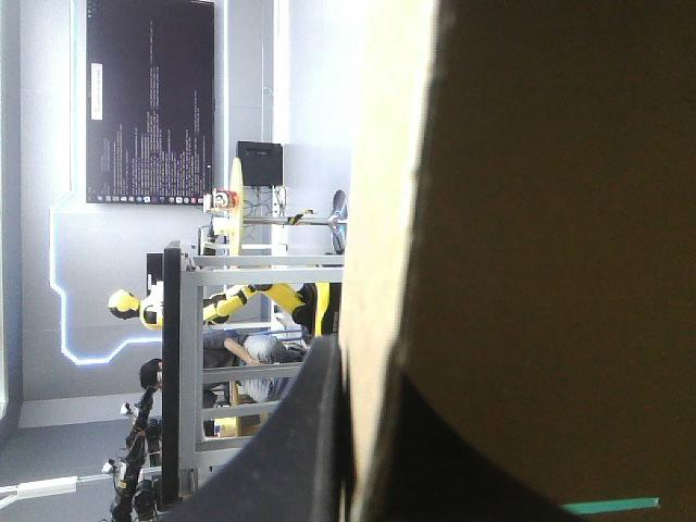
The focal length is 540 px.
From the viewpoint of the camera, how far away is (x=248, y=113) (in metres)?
4.81

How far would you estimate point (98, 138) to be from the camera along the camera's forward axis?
180.35 inches

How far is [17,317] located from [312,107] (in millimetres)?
3007

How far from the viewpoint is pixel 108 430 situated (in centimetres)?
429.0

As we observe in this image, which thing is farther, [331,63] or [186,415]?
[331,63]

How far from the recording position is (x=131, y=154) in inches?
182.60

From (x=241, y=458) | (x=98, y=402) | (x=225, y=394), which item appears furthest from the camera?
(x=98, y=402)

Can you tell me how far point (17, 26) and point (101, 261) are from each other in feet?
6.62

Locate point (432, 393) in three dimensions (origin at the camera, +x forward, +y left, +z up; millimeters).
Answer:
(94, -15, -28)

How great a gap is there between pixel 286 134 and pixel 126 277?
187.1 cm

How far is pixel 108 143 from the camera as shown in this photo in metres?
4.60

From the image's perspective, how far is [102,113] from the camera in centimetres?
457.2

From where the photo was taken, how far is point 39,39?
445.2cm

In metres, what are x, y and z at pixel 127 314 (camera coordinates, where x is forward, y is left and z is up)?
(2.961, 1.181, -0.443)

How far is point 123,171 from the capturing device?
4634mm

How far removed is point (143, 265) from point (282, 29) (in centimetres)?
241.7

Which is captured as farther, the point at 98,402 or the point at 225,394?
the point at 98,402

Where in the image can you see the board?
(544, 218)
